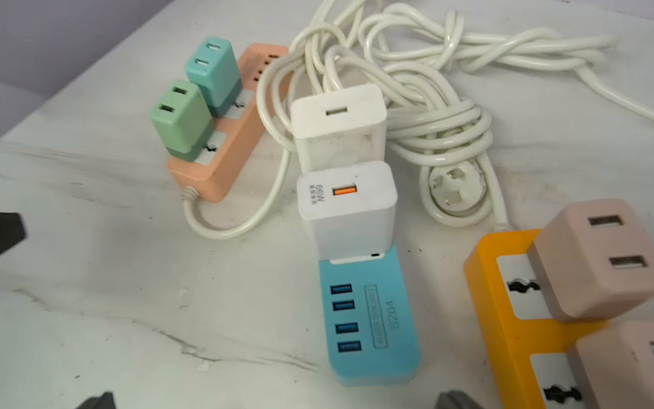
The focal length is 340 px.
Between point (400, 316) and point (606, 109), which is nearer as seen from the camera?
point (400, 316)

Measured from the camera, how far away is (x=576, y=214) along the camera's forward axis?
18.0 cm

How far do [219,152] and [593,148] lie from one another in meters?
0.28

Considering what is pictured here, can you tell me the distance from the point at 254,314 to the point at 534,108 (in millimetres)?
263

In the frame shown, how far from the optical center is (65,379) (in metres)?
0.21

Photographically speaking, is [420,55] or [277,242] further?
[420,55]

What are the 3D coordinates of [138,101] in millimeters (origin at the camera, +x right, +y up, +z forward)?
(-214, 109, 360)

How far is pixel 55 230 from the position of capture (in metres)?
0.28

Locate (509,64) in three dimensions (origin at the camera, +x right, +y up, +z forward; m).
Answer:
(0.153, 0.112, 0.329)

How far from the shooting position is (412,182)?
27.5 centimetres

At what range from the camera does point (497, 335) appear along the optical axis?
0.648ft

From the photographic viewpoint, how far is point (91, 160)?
321 mm

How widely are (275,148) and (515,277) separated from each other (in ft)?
0.65

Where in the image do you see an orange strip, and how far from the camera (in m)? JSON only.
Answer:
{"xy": [512, 320], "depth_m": 0.193}

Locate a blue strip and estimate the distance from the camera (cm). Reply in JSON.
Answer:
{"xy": [374, 320], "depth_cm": 19.5}

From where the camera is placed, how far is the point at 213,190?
0.27 m

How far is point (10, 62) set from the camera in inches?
15.71

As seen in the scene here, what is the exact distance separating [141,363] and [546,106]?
1.166 ft

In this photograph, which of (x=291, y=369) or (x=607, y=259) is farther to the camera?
(x=291, y=369)
